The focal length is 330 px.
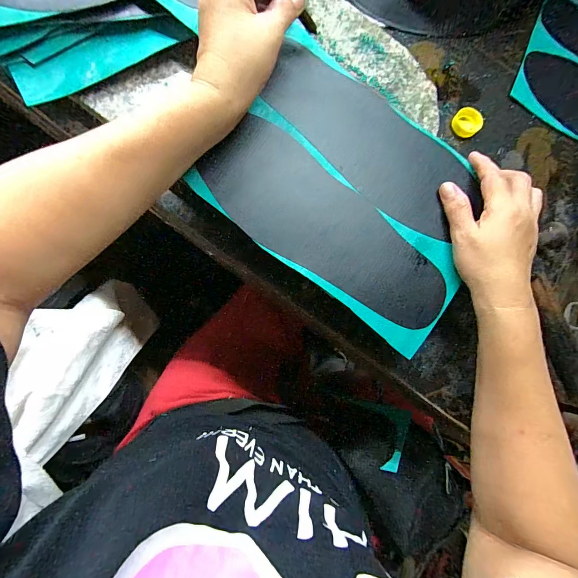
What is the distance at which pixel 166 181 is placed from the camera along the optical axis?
26.1 cm

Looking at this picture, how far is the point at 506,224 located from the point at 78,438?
20.81 inches

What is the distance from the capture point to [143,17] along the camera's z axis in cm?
29.7

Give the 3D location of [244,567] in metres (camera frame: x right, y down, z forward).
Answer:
(-0.028, 0.174, 0.202)

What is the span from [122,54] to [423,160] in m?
0.302

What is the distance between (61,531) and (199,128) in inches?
10.62

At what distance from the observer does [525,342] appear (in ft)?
0.911

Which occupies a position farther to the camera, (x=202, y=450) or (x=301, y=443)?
(x=301, y=443)

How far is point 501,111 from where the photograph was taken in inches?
15.90

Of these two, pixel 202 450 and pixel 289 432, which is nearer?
pixel 202 450

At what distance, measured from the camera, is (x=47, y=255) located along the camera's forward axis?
206mm

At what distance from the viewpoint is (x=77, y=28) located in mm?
290

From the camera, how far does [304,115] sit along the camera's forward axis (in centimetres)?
31.1

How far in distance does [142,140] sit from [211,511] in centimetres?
26.4

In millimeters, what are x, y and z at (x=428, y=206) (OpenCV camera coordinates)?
(134, -79, 323)

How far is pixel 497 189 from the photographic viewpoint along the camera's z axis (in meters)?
0.304

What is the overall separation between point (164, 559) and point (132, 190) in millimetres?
236

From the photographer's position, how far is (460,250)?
303mm

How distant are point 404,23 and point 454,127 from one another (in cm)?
14.1

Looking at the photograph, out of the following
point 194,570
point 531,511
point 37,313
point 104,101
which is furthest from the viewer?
point 37,313

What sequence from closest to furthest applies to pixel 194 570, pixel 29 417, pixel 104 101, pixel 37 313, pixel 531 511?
pixel 194 570 → pixel 531 511 → pixel 104 101 → pixel 29 417 → pixel 37 313

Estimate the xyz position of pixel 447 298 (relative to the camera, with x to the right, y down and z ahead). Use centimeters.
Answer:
(14.6, 0.9, 31.1)
